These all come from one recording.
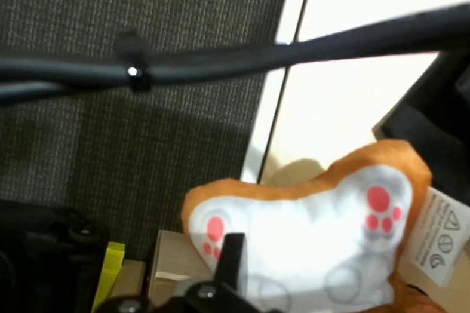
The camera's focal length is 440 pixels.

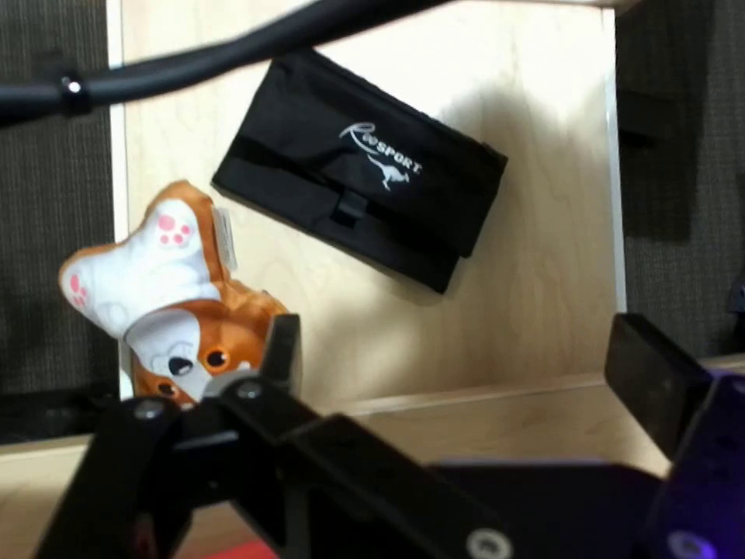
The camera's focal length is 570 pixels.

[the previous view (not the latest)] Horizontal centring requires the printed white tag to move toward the left.
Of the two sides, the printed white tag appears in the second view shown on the left.
